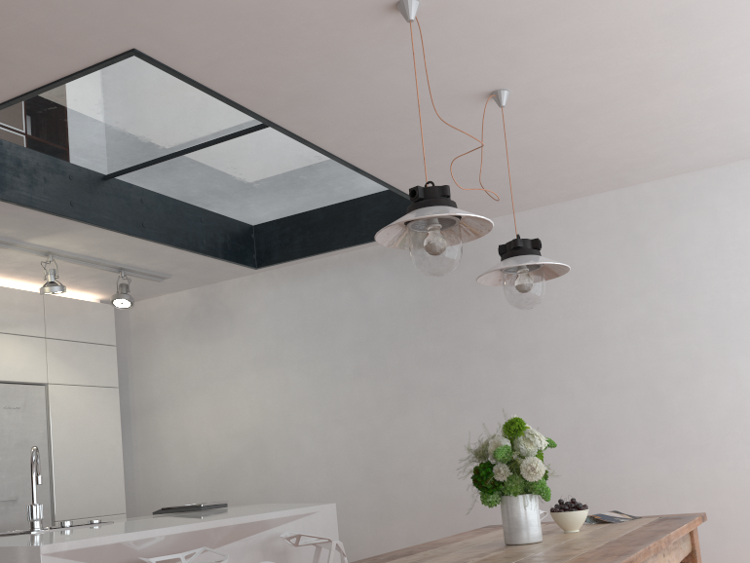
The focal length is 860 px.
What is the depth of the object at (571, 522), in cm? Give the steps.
Edge pixels: (551, 515), (588, 513)
Actual span ~ 14.2 cm
Apparent span = sqrt((588 - 551)**2 + (515 - 513)**2) = 37 px
Distance from the camera = focal length * actual span / apparent span = 860 * 14.2 / 37 = 330.1 cm
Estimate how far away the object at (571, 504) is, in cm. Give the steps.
Edge pixels: (550, 509), (588, 506)
Actual span ~ 14.5 cm
Apparent span = sqrt((588 - 550)**2 + (509 - 506)**2) = 38 px
Distance from the camera = focal length * actual span / apparent span = 860 * 14.5 / 38 = 328.2 cm
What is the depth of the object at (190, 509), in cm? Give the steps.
Edge pixels: (152, 512), (227, 508)
Actual span ~ 43.4 cm
Apparent span = sqrt((227 - 152)**2 + (512 - 508)**2) = 75 px
Distance from the camera = focal length * actual span / apparent span = 860 * 43.4 / 75 = 497.7 cm
